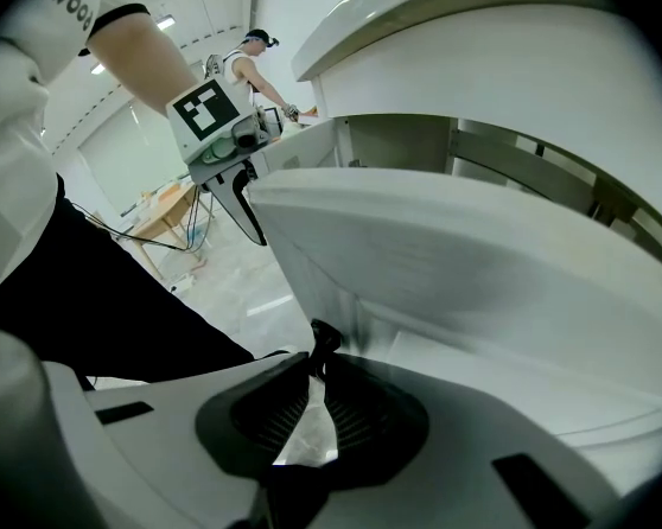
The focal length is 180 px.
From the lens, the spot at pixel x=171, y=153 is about 2456 millimeters away.
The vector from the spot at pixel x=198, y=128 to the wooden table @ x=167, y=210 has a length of 1318 millimeters.
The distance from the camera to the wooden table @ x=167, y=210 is 947 millimeters.
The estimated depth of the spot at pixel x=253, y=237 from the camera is 198 millimeters.
